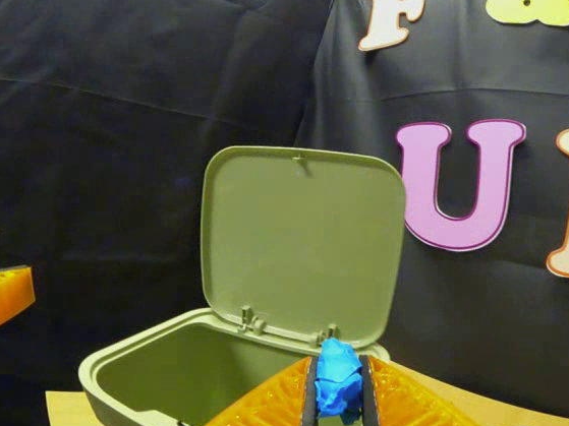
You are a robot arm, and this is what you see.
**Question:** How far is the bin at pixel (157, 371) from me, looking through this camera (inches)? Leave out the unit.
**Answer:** 9.6

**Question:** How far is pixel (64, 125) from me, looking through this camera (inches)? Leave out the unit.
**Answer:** 29.6

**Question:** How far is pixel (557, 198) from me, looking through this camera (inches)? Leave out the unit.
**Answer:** 17.0

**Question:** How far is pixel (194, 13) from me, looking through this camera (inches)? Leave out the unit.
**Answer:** 32.8

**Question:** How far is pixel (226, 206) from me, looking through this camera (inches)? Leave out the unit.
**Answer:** 11.6

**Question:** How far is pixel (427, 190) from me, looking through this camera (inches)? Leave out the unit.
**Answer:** 26.0

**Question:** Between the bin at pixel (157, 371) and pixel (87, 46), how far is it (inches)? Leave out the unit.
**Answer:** 38.4

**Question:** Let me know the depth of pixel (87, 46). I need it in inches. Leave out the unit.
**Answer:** 28.6

